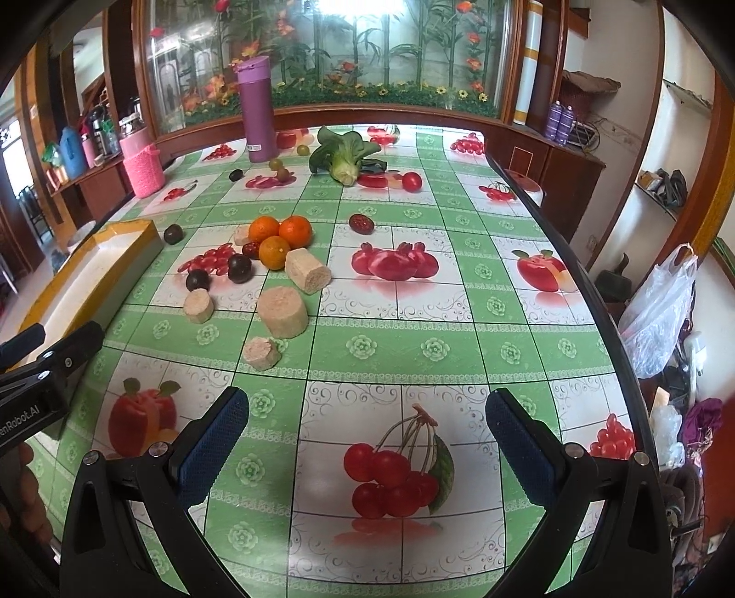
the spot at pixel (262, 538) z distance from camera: 12 centimetres.
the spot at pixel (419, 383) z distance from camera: 20 centimetres.
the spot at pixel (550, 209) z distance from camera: 120 centimetres.
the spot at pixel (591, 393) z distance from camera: 18 centimetres.
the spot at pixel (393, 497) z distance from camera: 14 centimetres.
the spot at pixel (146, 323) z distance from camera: 22 centimetres.
